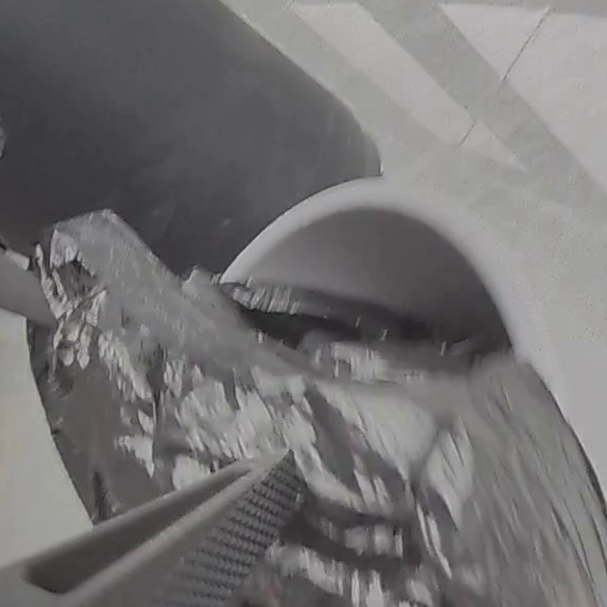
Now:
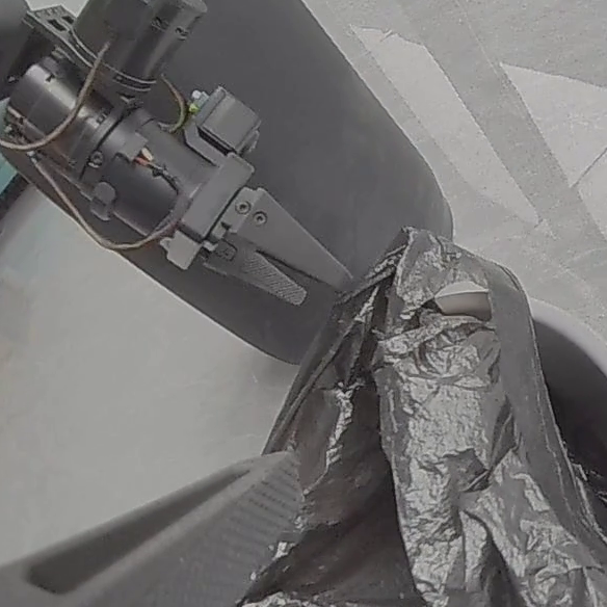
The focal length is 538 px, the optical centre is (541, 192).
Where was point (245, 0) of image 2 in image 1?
out of view
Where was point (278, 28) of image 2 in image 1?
out of view
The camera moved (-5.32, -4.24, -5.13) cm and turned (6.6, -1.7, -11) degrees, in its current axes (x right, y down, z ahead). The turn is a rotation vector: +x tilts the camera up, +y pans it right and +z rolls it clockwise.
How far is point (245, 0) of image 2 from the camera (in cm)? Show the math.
Match in image 1: out of view, so can't triangulate
Estimated depth ≈ 42.0 cm
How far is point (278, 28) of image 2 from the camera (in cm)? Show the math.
Match in image 1: out of view, so can't triangulate
Estimated depth ≈ 45.3 cm
